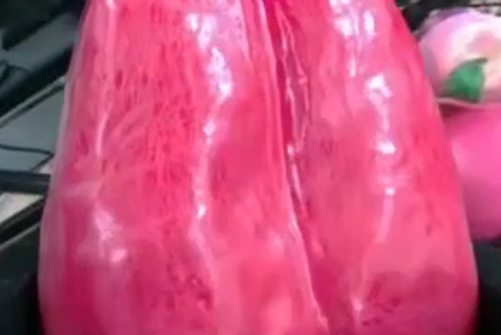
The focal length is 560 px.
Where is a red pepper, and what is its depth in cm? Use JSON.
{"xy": [257, 269], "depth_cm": 7.1}
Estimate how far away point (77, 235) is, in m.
0.07
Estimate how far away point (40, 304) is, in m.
0.07
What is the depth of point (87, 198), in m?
0.07
